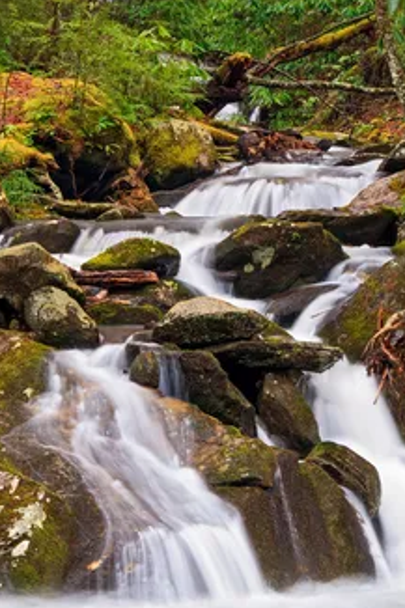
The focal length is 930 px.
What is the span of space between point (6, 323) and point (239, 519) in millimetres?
2851

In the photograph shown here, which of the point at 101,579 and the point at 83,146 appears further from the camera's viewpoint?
the point at 83,146

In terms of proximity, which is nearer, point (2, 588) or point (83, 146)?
point (2, 588)

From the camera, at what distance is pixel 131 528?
5103 mm

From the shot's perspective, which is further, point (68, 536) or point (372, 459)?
point (372, 459)

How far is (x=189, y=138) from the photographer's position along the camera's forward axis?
44.0ft

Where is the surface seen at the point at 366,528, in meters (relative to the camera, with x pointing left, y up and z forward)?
(-0.99, -1.35, 5.73)

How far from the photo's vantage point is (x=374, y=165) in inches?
500

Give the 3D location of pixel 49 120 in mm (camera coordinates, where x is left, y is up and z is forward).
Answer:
(2004, 2405, 12064)

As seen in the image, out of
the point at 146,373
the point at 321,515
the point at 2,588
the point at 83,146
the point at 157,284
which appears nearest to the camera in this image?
the point at 2,588

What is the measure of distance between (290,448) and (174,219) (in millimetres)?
5304

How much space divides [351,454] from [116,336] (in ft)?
7.29

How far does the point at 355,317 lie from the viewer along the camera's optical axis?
768cm

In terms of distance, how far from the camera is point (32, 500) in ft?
15.8

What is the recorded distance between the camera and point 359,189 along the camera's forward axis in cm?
1199

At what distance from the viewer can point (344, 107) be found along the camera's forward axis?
56.9 feet

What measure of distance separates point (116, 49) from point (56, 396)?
7.70 m

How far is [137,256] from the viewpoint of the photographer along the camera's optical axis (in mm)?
9060

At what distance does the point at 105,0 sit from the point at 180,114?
4063 millimetres

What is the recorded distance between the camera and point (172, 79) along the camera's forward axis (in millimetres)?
13651

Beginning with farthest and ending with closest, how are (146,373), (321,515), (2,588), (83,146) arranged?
(83,146)
(146,373)
(321,515)
(2,588)

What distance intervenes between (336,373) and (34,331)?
234 centimetres

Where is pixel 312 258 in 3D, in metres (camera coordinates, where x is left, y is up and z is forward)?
(-1.05, 0.44, 8.85)
